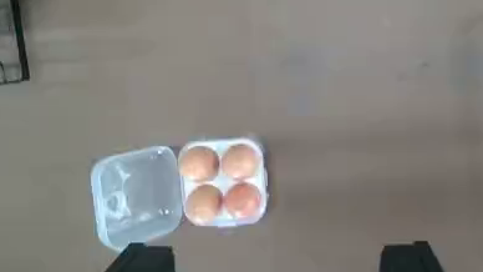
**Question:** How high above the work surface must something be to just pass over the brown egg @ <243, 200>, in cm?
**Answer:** 5.9 centimetres

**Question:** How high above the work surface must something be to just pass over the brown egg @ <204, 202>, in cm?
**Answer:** 5.9 centimetres

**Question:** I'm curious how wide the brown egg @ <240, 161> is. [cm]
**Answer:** 4.5 centimetres

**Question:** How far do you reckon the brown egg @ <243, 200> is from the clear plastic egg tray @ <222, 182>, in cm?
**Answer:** 4.0 centimetres

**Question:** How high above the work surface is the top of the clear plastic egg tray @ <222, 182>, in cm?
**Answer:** 3.8 centimetres

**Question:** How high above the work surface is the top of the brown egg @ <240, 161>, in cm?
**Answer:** 4.0 centimetres

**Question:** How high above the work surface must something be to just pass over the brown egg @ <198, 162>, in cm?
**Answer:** 6.0 centimetres

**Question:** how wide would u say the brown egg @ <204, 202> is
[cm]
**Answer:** 4.5 centimetres

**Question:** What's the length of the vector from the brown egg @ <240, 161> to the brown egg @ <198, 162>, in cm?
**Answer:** 4.8 centimetres

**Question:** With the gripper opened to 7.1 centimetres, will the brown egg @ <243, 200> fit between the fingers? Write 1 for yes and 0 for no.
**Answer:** 1

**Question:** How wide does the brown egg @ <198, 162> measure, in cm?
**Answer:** 4.5 centimetres

